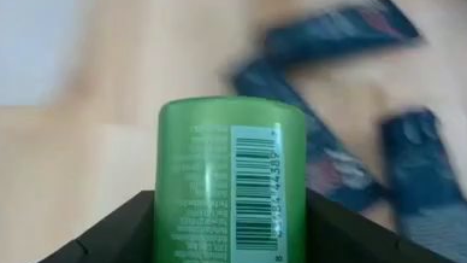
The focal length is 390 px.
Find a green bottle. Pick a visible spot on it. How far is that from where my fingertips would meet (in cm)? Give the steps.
Where the fingertips would meet: pixel (227, 201), depth ≈ 11.0 cm
Green bottle: pixel (230, 226), depth ≈ 7.9 cm
Forward = object depth - fingertip depth = 7.9 - 11.0 = -3.1 cm
Right of the fingertips ≈ -0.2 cm
Down from the fingertips ≈ 0.0 cm
Straight-line distance = √(forward² + right² + down²) = √((-3.1)² + (-0.2)² + 0.0²) = 3.1 cm
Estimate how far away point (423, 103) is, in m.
0.227
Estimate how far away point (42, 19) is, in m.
0.278
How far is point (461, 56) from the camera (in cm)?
23.9
